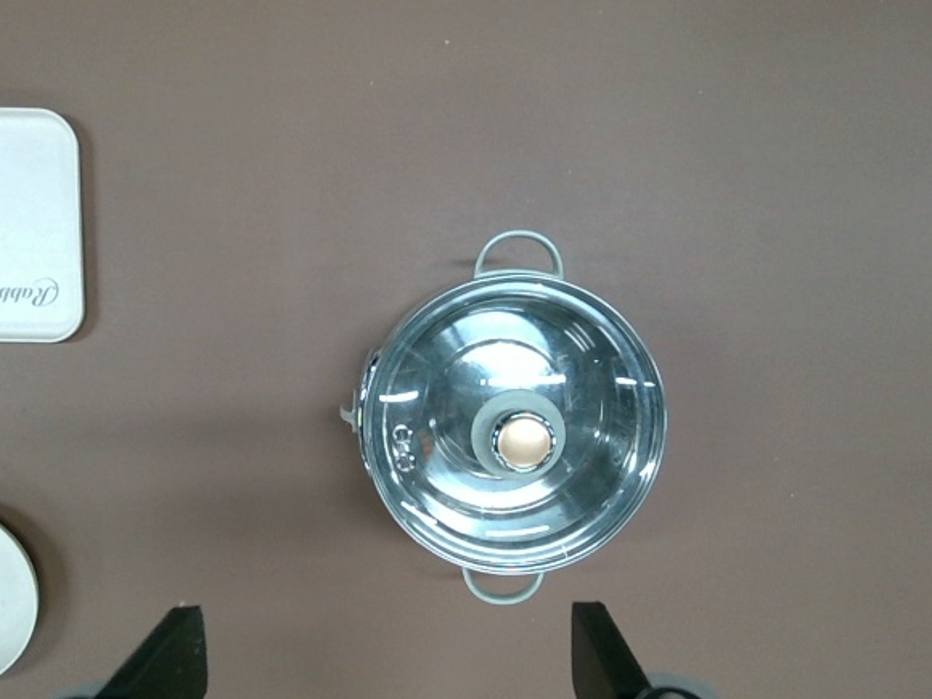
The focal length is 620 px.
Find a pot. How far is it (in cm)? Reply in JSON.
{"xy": [510, 433], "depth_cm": 44.4}
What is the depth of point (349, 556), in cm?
64.0
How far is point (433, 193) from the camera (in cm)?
60.2
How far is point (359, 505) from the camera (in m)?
0.64
